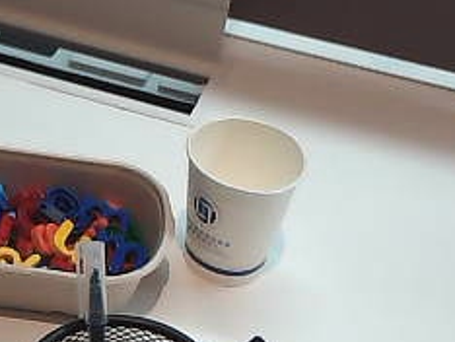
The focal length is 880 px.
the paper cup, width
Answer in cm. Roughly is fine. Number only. 6
